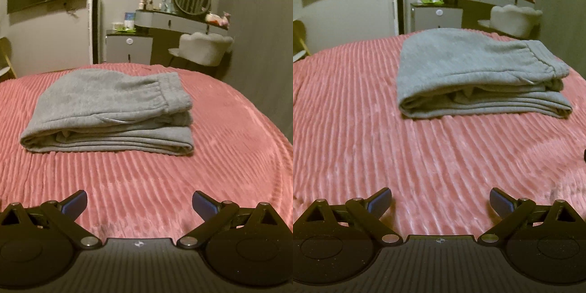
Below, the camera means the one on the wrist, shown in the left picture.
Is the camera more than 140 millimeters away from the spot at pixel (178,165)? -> Yep.
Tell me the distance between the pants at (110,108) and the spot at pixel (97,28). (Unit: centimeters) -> Approximately 138.9 centimeters.
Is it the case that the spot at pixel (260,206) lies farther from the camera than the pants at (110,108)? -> Nope.
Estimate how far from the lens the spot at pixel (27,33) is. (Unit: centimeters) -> 117.6 centimeters from the camera.
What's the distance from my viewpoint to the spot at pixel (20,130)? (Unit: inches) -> About 14.0 inches from the camera.
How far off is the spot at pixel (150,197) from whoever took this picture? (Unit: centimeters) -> Depth: 26.0 centimeters.
